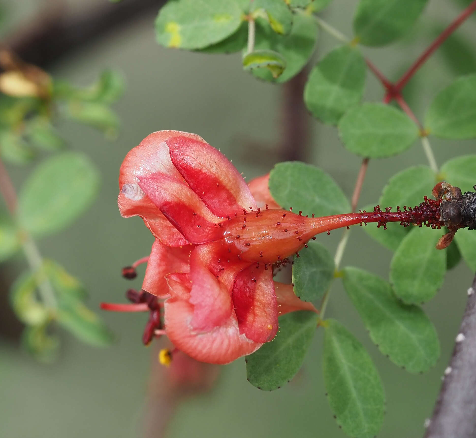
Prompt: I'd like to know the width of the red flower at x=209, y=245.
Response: 0.018 m

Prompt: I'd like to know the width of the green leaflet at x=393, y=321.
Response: 0.005 m

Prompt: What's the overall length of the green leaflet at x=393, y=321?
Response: 0.012 m

